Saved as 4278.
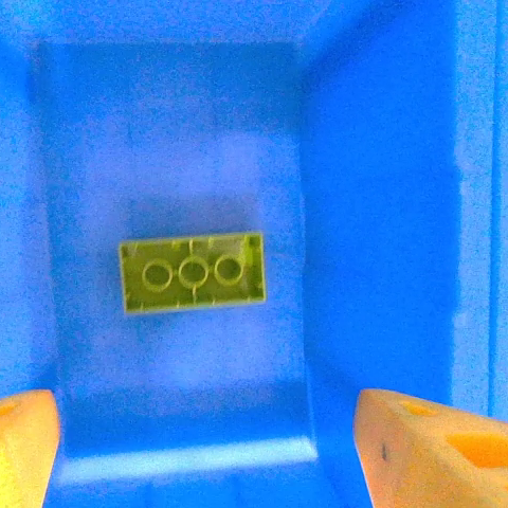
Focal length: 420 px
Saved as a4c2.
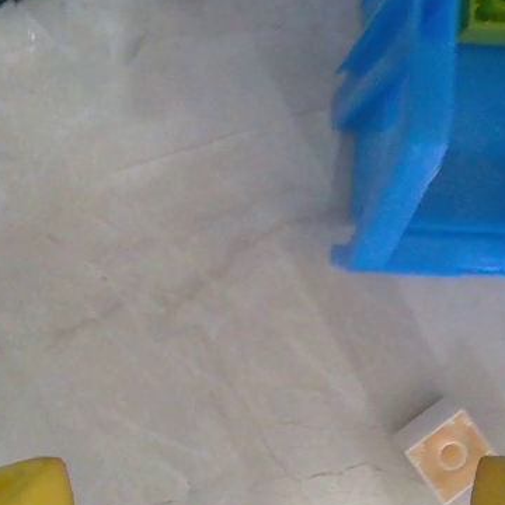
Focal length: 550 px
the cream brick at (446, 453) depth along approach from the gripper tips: 11.4cm.
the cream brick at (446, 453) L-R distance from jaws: 7.8cm to the right.
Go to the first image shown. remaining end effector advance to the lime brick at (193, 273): 9.6cm.
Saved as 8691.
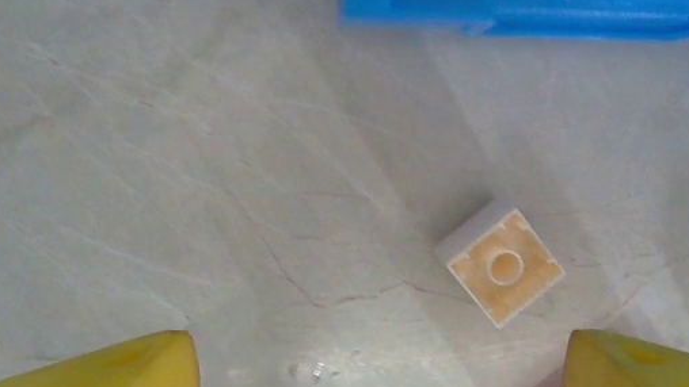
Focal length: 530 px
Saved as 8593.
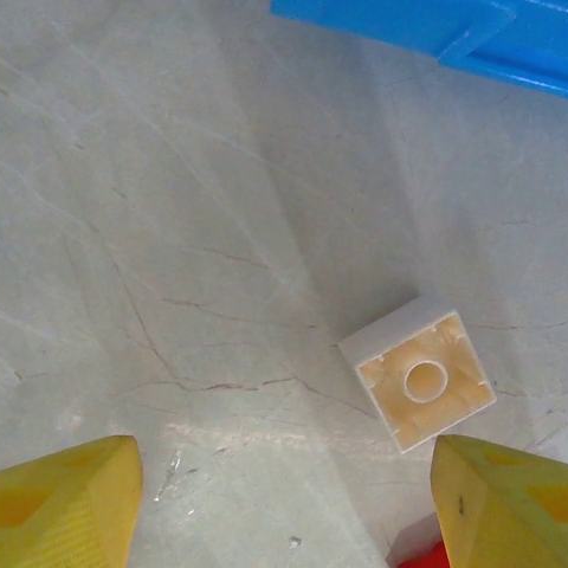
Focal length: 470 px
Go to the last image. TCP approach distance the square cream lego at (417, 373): 3.8cm.
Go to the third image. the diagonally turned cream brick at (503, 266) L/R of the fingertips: Right.
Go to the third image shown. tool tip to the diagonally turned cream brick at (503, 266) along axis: 8.4cm.
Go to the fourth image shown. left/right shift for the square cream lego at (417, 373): 3.7cm to the right.
